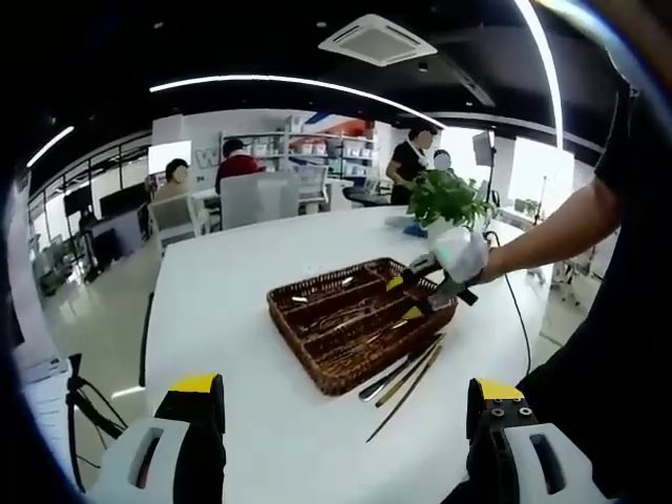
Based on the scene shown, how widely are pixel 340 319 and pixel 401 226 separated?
816mm

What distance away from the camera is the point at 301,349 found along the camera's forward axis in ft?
1.033

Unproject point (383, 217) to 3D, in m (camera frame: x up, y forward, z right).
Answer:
(0.316, 1.258, 0.211)

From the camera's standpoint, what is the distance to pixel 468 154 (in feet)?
14.061

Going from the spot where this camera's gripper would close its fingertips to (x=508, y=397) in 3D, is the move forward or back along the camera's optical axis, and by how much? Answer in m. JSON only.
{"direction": "back", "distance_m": 0.057}

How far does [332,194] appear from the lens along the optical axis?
3.263 m

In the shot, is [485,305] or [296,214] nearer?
[485,305]

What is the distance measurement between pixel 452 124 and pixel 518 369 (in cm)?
624.2

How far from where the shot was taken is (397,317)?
456 mm

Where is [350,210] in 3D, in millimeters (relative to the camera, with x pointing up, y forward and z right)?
(386, 1356, 15)

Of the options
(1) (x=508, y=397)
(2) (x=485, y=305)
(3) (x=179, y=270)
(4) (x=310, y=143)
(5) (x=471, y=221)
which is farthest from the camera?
(4) (x=310, y=143)

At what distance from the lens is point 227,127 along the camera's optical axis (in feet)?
12.963

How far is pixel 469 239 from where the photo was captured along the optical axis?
27.0cm

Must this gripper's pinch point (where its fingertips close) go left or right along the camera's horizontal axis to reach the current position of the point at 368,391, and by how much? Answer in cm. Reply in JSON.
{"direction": "right", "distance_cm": 3.3}

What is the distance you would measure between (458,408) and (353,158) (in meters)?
6.232

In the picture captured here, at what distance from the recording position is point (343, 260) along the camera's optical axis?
705 mm

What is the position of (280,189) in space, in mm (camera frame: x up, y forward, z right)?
(491, 1212, -399)

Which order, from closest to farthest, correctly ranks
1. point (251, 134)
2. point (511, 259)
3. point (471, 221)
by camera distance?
point (511, 259) < point (471, 221) < point (251, 134)

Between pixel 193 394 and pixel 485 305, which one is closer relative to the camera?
pixel 193 394

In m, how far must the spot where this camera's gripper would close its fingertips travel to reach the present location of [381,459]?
0.206

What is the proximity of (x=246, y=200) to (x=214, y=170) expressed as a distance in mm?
4587

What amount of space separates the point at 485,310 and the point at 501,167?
509.0cm

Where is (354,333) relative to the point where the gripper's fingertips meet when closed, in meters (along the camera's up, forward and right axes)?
(-0.062, 0.268, 0.015)

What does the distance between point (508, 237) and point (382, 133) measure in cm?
594.8

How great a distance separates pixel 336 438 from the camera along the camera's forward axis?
22.9cm

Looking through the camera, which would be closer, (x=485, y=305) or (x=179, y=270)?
(x=485, y=305)

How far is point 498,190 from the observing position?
12.859ft
